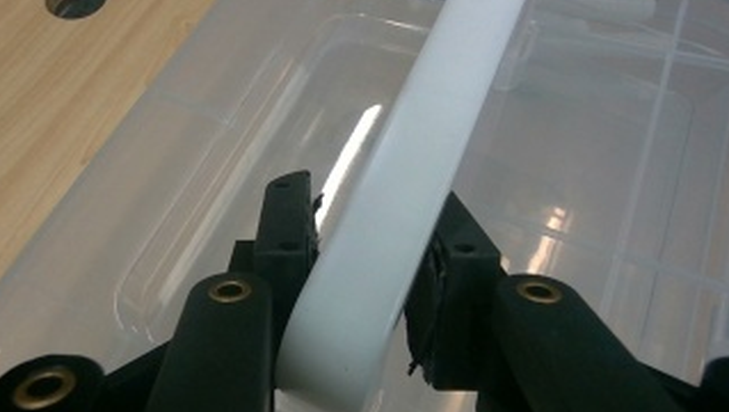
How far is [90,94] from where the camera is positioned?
343mm

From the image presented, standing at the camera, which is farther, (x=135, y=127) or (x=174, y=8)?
(x=174, y=8)

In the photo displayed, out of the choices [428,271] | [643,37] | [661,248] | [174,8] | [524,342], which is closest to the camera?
[524,342]

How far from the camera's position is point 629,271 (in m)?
0.338

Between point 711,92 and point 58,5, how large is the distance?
0.519m

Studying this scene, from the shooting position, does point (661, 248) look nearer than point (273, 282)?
No

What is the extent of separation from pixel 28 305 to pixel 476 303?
11.71 inches

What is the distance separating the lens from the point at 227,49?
0.375 metres

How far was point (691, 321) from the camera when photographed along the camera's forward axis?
1.079 ft

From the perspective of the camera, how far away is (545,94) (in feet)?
1.272

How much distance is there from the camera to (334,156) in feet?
1.137

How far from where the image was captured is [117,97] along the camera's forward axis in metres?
0.346

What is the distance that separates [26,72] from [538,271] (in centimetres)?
38.8

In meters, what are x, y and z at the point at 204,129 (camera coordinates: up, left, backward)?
(0.054, 0.114, -0.343)

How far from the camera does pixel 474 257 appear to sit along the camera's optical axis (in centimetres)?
8.3

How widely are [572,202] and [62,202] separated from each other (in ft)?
1.123

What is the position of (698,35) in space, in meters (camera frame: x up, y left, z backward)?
(0.138, -0.269, -0.433)

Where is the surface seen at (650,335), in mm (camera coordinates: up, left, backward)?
(-81, -176, -322)

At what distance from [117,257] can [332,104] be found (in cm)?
18.2

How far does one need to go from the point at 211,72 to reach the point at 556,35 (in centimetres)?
27.3

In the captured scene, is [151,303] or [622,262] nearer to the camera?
[151,303]

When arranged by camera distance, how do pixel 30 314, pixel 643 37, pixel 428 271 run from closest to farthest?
pixel 428 271 < pixel 30 314 < pixel 643 37

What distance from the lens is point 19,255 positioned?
0.289 metres
